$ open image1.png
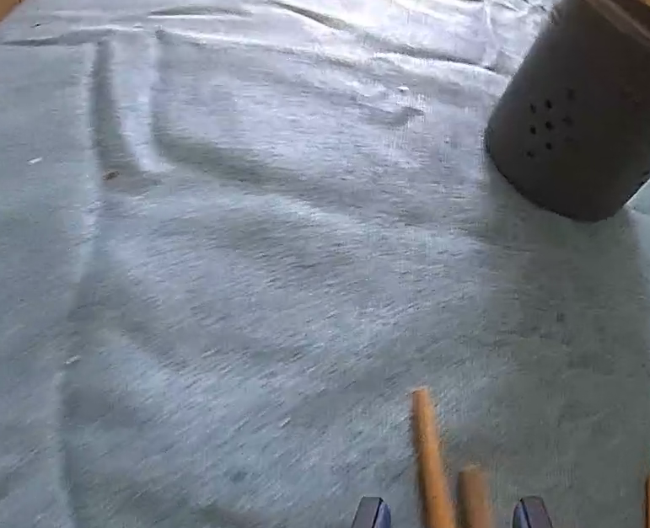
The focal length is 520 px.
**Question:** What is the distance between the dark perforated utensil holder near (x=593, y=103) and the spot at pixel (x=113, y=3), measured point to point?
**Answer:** Approx. 25.4 cm.

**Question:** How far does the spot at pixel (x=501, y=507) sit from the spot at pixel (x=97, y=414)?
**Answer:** Approx. 12.0 cm.

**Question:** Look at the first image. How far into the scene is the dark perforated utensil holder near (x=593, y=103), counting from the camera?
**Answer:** Approx. 16.4 cm.

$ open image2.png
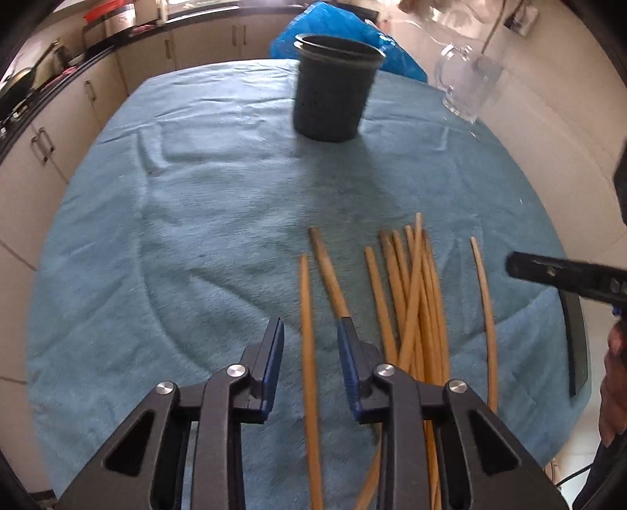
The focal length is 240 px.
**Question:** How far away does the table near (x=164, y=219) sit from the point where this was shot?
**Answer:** Approx. 16.2 cm.

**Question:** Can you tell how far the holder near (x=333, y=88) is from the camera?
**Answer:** Approx. 16.9 cm.

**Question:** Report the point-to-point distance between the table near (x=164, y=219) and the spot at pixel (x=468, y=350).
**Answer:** Approx. 25.7 cm.

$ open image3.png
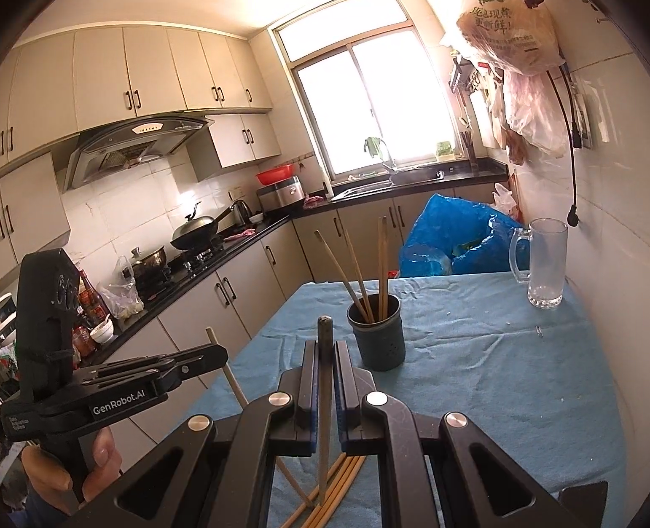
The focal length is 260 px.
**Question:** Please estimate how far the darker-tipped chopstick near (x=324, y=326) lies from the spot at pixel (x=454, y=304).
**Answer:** Approx. 43.9 cm.

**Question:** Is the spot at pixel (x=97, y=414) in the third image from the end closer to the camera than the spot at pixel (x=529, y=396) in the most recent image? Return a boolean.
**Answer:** True

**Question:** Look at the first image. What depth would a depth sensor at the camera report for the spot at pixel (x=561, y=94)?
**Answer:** Approx. 17.3 cm.

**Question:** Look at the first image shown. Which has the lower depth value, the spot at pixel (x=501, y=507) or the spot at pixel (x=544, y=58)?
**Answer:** The spot at pixel (x=501, y=507).

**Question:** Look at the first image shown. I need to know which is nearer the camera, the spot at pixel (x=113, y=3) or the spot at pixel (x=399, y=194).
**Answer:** The spot at pixel (x=399, y=194).

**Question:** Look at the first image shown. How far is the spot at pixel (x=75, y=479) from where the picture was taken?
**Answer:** Approx. 12.1 cm.

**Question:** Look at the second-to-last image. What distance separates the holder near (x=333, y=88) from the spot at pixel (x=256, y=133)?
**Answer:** Approx. 9.2 cm.

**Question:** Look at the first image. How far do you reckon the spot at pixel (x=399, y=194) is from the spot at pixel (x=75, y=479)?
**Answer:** Approx. 14.6 cm.

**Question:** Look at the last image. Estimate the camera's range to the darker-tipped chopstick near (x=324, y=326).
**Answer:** Approx. 11.7 cm.

